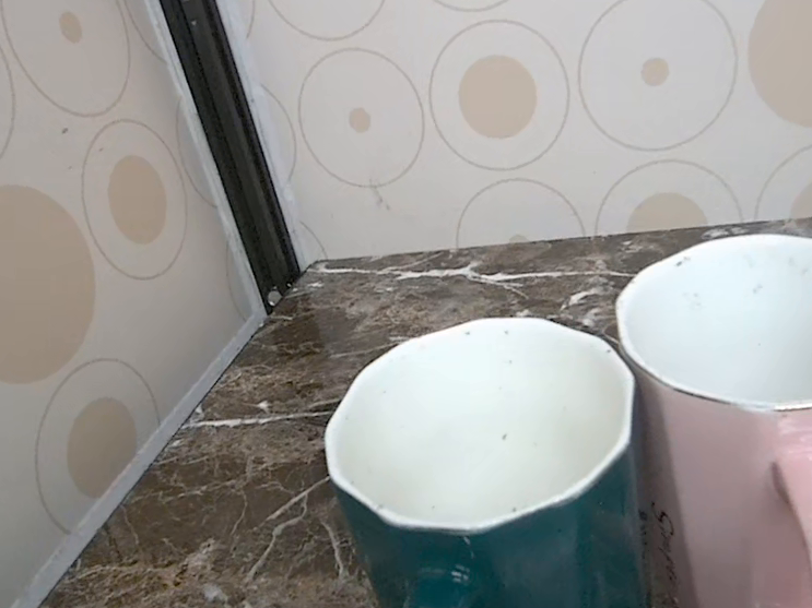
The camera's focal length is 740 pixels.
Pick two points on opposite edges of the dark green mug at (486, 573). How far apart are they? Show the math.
True span: about 6.6 cm
Edges: (377, 593), (642, 546)
Span in pixels = sqrt((642 - 377)^2 + (593 - 546)^2) = 269 px
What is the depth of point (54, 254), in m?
0.441
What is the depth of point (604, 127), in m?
0.531
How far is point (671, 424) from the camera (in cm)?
19.1
